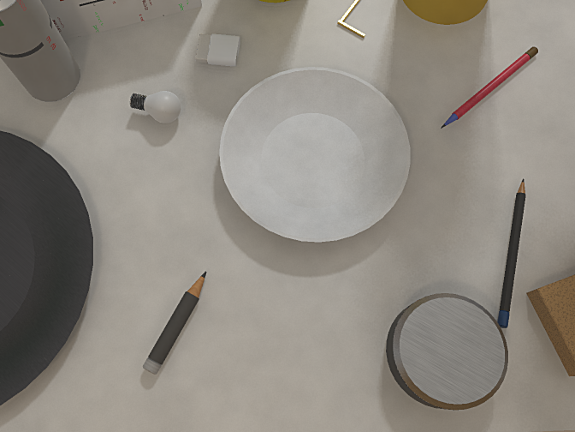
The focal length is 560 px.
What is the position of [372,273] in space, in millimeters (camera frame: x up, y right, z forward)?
(-48, 71, 470)

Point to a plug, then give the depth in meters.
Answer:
(218,50), 0.519 meters

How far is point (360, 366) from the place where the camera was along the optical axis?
447mm

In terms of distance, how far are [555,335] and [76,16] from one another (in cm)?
49.5

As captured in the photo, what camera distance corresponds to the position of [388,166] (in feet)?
1.589

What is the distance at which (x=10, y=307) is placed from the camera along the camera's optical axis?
449 mm

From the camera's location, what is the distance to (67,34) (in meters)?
0.524

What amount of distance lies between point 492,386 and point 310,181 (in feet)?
0.704

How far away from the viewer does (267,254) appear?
473 mm

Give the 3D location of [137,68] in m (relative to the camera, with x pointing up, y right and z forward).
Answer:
(0.141, -0.144, 0.524)

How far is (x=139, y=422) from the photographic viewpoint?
42.9 cm

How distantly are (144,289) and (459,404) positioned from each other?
0.260m

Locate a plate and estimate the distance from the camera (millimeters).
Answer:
[315,154], 497 millimeters

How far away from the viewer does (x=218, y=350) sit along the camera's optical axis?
44.7cm

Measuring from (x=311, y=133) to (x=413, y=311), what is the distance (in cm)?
18.1

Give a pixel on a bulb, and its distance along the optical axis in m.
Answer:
[158, 105], 0.483 m

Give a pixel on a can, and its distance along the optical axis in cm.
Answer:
[447, 352], 41.8 cm

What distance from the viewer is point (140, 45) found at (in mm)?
532
